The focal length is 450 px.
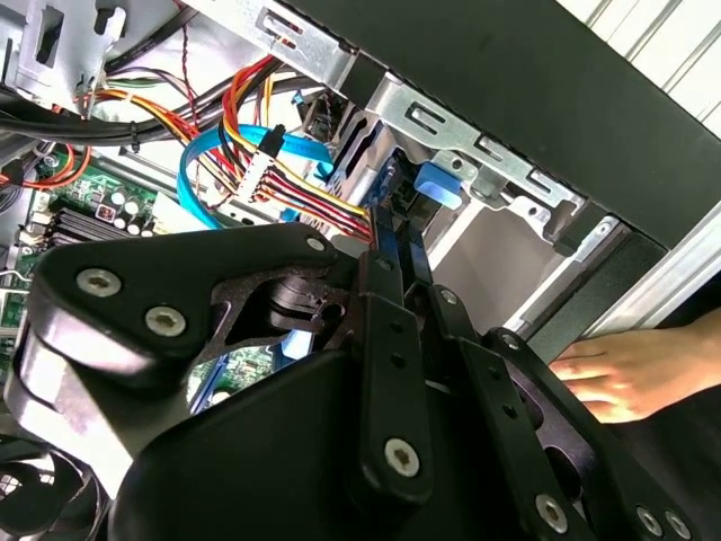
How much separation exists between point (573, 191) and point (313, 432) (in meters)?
0.124

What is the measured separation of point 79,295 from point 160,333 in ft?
0.043

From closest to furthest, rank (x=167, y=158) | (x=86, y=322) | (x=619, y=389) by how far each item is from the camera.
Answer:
(x=86, y=322)
(x=167, y=158)
(x=619, y=389)

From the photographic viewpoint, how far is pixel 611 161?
140mm

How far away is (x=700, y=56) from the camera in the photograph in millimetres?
300

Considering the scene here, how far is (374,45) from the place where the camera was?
11.6cm

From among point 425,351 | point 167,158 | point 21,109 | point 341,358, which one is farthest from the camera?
point 167,158

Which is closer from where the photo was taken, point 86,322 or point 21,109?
point 86,322

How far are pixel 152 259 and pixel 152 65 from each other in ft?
0.772

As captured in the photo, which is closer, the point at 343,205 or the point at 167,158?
the point at 343,205

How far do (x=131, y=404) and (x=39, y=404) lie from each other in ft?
0.067

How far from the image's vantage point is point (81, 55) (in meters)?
0.210

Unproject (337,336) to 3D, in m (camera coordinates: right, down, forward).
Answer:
(-0.005, 0.016, 0.106)

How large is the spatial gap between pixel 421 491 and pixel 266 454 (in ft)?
0.074

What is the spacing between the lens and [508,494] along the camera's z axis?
68mm

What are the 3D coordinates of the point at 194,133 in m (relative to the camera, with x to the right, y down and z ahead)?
(-0.082, -0.067, 0.221)

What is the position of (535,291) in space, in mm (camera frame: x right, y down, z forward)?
(70, 9, 175)

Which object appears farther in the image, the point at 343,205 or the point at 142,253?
the point at 343,205

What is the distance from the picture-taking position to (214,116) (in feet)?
0.755

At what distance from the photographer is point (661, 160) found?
14.1 centimetres

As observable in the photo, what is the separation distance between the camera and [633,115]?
0.435 ft

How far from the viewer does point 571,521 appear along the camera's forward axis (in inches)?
2.63

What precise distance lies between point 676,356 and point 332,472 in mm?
446
